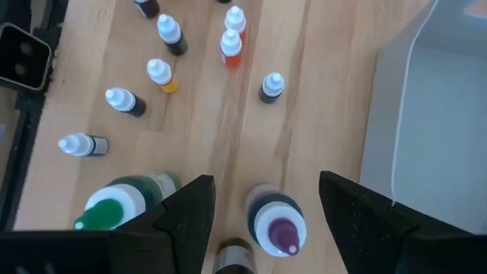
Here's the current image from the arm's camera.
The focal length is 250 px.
Putting the purple-tipped bottle at 275,223 into the spot the larger green-capped bottle at 122,202 currently occupies means moving it which way in the image, right or left? Left
Suppose the larger green-capped bottle at 122,202 is moved to where the purple-tipped bottle at 275,223 now sits. Which way does it go in the image, right or left? Right
